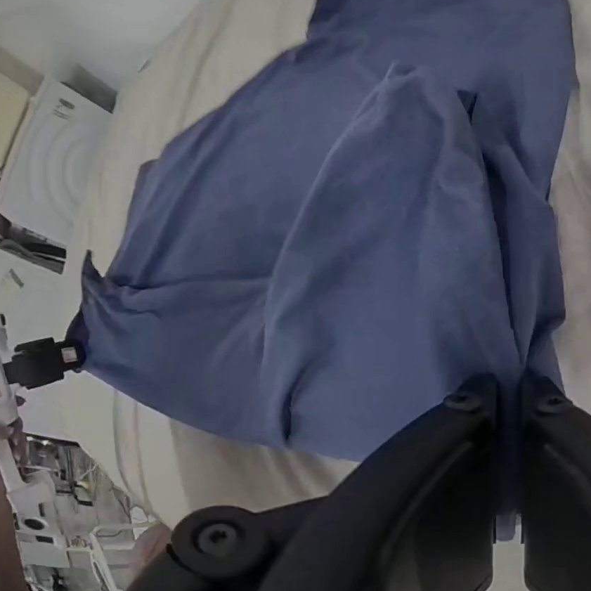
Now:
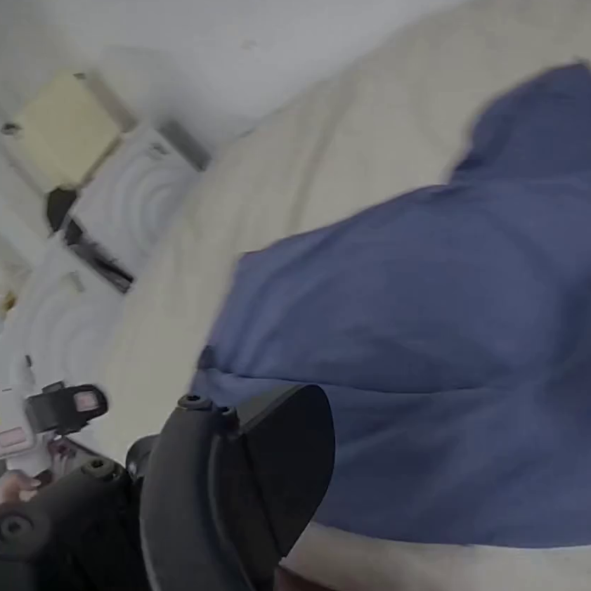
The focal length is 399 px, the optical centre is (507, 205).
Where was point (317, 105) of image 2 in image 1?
[202, 26]
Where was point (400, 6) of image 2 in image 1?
out of view
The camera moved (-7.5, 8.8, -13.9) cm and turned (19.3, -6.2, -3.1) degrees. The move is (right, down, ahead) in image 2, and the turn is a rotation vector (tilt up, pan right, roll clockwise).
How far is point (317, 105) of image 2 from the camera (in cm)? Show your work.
Match in image 1: (202, 26)
Lens distortion: too large to triangulate
Depth by eye: about 96.6 cm
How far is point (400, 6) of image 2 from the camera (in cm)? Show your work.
Match in image 1: out of view, so can't triangulate
Depth by eye: about 108.1 cm
